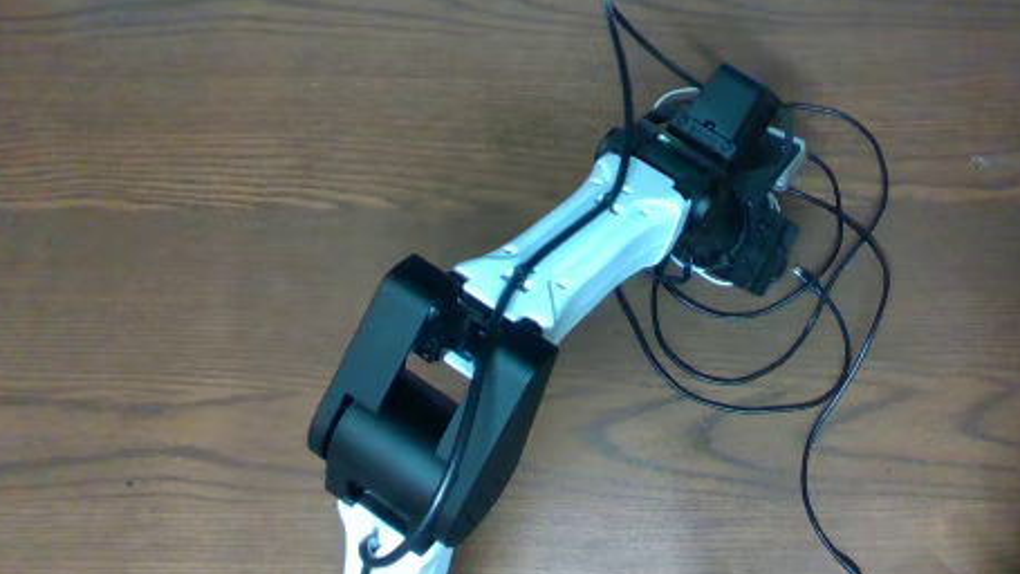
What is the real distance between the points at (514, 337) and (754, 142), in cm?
31.1
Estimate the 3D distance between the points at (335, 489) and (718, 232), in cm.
34.7
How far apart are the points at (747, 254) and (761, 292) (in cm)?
3.4
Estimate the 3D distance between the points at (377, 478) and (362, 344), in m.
0.067
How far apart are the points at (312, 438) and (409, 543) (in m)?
0.072
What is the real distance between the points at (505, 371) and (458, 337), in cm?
5.3
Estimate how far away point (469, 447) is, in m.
0.486
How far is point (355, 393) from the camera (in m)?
0.503
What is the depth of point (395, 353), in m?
0.494
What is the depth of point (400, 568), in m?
0.558
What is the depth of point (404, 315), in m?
0.490
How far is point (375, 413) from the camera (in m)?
0.501
